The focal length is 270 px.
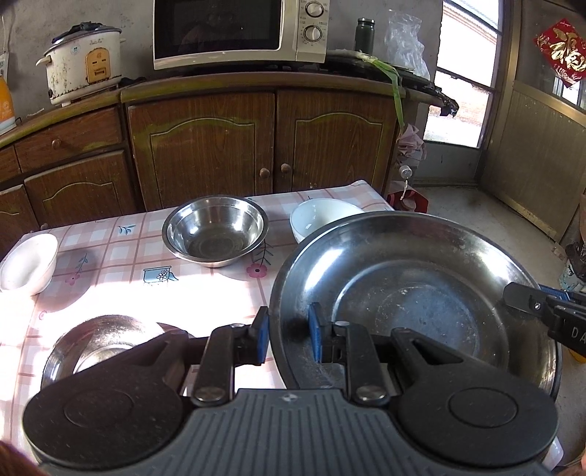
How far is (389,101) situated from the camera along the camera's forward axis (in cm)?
67.3

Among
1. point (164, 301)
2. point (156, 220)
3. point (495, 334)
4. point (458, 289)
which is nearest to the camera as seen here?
point (495, 334)

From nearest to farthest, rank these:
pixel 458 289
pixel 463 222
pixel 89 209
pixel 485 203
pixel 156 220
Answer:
pixel 458 289, pixel 156 220, pixel 89 209, pixel 463 222, pixel 485 203

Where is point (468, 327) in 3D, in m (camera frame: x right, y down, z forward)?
(0.135, 0.059, 0.171)

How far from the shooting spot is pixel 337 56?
0.745m

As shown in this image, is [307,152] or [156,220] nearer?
[156,220]

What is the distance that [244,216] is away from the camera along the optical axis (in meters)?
0.473

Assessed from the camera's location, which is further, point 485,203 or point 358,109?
point 485,203

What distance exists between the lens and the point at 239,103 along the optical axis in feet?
1.944

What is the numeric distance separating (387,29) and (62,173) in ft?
4.122

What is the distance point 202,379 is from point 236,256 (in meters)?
0.317

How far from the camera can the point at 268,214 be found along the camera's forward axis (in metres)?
0.534

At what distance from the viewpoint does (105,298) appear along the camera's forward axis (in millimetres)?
345

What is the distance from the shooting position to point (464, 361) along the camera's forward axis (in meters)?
0.065

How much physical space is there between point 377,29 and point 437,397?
129.9cm

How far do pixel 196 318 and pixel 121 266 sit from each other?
0.181 m

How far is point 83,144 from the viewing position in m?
0.519

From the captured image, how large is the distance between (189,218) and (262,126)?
0.342 metres

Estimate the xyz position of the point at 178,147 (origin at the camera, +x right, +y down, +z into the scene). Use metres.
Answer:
(-0.287, -0.262, 0.616)

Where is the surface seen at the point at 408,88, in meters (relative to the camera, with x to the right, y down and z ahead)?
(0.361, -0.501, 0.683)

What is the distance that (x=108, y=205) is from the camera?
64.9cm

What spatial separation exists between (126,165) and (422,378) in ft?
2.517

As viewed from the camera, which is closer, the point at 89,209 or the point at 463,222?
the point at 89,209
